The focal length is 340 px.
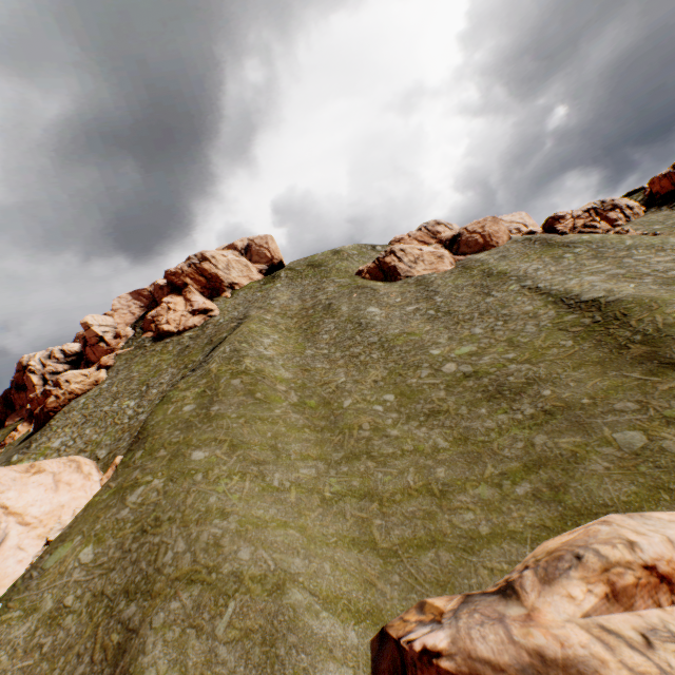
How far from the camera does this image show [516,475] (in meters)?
17.1

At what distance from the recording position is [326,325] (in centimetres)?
4456

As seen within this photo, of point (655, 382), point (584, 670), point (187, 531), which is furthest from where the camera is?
point (655, 382)

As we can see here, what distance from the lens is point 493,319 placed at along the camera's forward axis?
3266 cm

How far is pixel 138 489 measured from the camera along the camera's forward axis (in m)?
20.6

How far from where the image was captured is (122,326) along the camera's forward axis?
6969 cm

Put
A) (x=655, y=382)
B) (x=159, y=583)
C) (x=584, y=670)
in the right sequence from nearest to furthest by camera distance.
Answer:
(x=584, y=670) < (x=159, y=583) < (x=655, y=382)

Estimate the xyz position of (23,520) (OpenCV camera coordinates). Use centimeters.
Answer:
(-1897, 1106, 2041)

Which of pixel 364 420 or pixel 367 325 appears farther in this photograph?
pixel 367 325

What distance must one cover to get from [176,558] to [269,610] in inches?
215

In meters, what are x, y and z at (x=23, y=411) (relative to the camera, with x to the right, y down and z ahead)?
(-58.89, 13.96, 63.34)

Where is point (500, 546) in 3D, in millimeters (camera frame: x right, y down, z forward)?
(6805, 8743, 14094)

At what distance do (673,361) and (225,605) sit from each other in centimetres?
2531

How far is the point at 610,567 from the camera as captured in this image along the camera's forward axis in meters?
10.1

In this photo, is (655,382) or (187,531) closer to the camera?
(187,531)

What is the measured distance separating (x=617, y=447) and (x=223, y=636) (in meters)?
18.6

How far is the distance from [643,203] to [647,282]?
37441 millimetres

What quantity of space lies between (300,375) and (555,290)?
25.6 m

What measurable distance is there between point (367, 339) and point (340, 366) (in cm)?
526

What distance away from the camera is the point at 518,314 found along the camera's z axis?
31266 millimetres

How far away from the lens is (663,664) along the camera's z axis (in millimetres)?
7910

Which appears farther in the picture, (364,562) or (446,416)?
(446,416)

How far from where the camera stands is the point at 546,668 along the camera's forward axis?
27.5 ft
